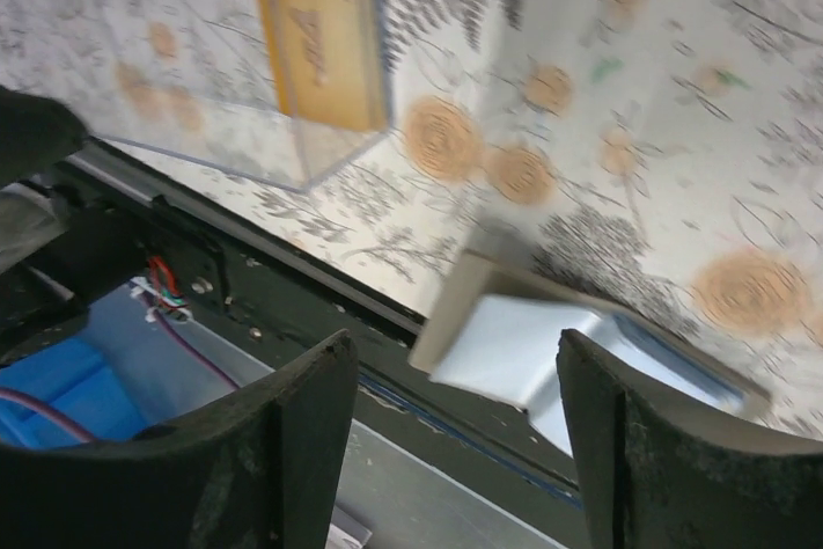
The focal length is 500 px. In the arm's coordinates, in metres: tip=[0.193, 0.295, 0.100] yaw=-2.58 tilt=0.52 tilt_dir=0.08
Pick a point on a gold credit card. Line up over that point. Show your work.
Gold credit card: pixel (320, 24)
Spot straight below the gripper: (559, 199)
Offset right in the image ≈ -0.112 m
Offset up in the image ≈ 0.062 m
Image right, in the arm's axes = (cos(yaw), sin(yaw)) = (cos(-2.58), sin(-2.58)) = (-0.846, -0.533)
Image up, in the arm's axes = (-sin(yaw), cos(yaw)) = (0.533, -0.846)
Move = offset right × image right + offset up × image up = -0.112 × (-0.846, -0.533) + 0.062 × (0.533, -0.846) = (0.128, 0.007) m
Goal = tip + move = (0.193, 0.295) + (0.128, 0.007) = (0.321, 0.302) m
Length of the move = √(0.128² + 0.007²) = 0.128 m
Lined up before the move (within 0.02 m)? 0.128 ≥ 0.02, so no
